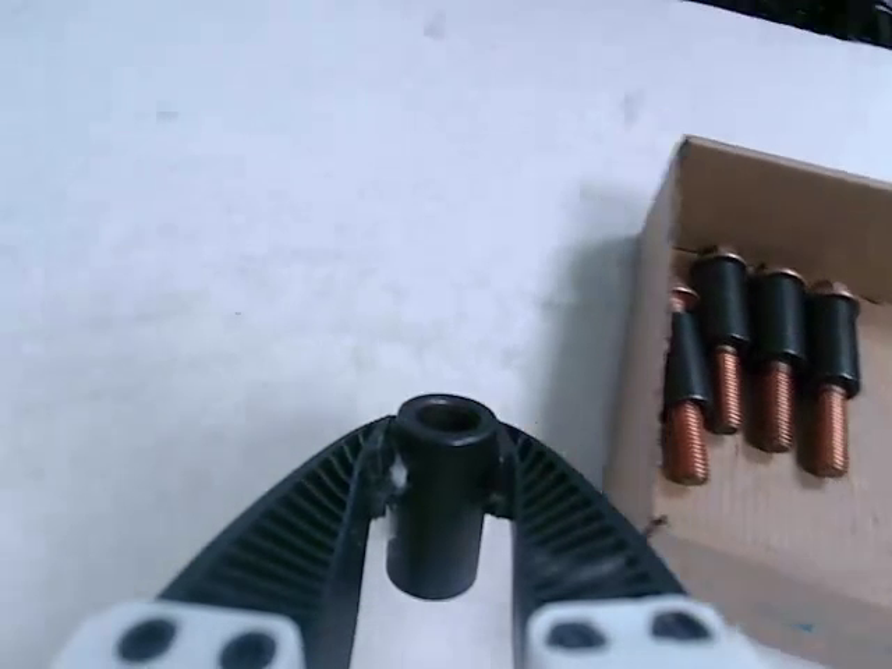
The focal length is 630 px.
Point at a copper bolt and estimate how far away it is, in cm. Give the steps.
Pixel: (778, 383)
Edges: (775, 452), (780, 362)
Apparent size = √((780 - 775)² + (452 - 362)²) = 90 px
Real size ≈ 3.2 cm
Depth = focal length · real size / apparent size = 630 · 3.2 / 90 = 22.4 cm
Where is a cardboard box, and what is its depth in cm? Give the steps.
Pixel: (788, 549)
Edges: (748, 151), (748, 632)
Apparent size = 632 - 151 = 481 px
Real size ≈ 15.3 cm
Depth = focal length · real size / apparent size = 630 · 15.3 / 481 = 20.0 cm
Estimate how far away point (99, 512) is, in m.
0.183
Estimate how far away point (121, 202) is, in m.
0.251
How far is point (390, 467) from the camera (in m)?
0.119
